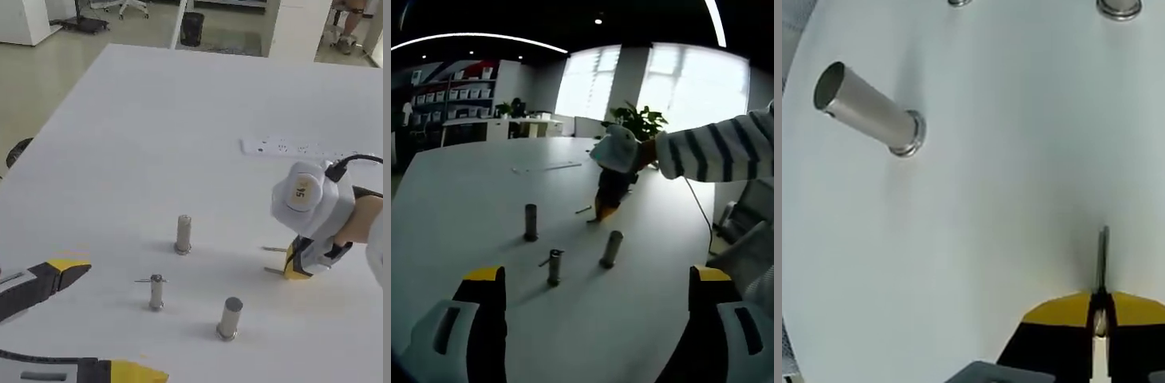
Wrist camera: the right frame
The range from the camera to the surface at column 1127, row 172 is 4.6 inches.
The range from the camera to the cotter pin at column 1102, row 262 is 4.6 inches.
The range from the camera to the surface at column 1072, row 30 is 5.3 inches.
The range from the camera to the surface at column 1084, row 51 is 5.1 inches.
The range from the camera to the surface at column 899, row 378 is 5.9 inches.
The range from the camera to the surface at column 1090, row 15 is 5.2 inches.
